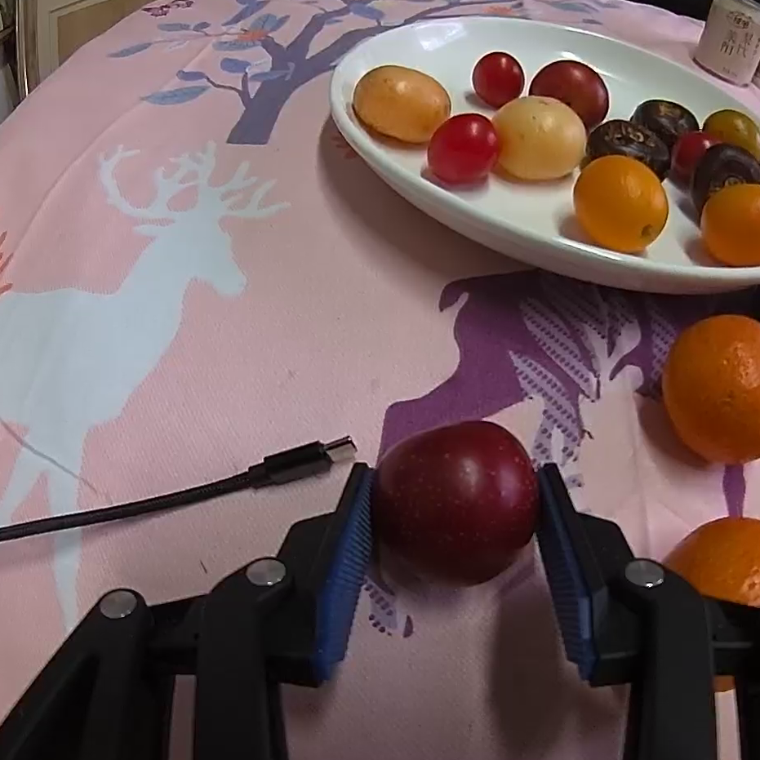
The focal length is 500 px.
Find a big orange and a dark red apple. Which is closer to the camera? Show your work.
Big orange: at (730, 383), depth: about 12.4 cm
Dark red apple: at (453, 497), depth: about 10.0 cm
Comparison: 10.0 < 12.4
Answer: dark red apple
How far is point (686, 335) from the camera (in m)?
0.14
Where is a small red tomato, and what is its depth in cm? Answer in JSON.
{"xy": [499, 77], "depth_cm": 23.3}
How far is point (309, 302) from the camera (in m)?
0.17
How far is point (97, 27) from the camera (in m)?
0.75
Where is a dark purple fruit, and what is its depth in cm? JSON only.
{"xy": [616, 136], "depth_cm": 20.4}
